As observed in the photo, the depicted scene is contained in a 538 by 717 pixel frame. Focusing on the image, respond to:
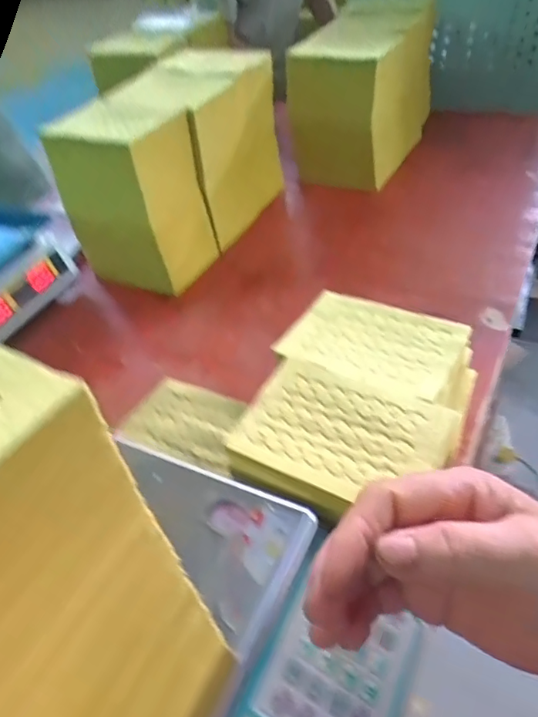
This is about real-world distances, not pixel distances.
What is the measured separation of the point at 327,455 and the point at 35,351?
488mm

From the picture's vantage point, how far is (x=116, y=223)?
72.9cm

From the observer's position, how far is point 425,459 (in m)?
0.42

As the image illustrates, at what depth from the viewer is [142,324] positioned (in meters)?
0.73

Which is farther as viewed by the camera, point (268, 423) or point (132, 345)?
point (132, 345)

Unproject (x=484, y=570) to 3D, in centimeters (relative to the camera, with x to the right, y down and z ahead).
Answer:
(8.1, 8.0, 20.4)

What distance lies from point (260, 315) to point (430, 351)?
0.861ft

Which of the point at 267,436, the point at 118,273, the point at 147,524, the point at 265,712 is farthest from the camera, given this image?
the point at 118,273

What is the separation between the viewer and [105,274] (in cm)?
80.4

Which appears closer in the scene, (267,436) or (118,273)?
(267,436)

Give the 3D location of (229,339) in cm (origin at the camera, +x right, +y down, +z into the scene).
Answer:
(-5.0, -2.4, 68.8)

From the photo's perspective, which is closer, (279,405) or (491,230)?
(279,405)

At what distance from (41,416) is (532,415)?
1624 mm

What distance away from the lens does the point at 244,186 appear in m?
0.86

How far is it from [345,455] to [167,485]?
141mm

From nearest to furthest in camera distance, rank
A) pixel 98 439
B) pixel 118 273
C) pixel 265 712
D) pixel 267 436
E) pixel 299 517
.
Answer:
pixel 98 439 → pixel 265 712 → pixel 299 517 → pixel 267 436 → pixel 118 273

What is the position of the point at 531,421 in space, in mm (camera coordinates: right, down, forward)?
(759, 182, 1568)

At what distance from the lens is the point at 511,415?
1.54 meters

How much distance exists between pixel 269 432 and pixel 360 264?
0.41 meters

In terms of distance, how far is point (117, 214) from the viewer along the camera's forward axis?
0.72m

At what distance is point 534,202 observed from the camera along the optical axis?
2.840 ft

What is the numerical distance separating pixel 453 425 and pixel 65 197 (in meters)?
0.58

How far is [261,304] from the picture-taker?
2.382 ft
